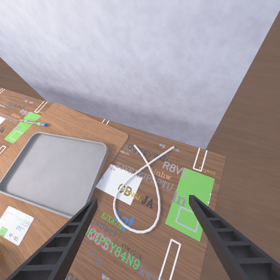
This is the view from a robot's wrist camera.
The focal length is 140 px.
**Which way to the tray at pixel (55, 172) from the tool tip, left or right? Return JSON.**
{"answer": "left"}

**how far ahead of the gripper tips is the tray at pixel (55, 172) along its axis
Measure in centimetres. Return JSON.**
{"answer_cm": 24}

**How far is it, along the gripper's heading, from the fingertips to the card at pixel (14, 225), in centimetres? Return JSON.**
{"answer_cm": 18}

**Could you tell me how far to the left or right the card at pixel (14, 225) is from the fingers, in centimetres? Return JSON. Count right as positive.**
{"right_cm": -28}

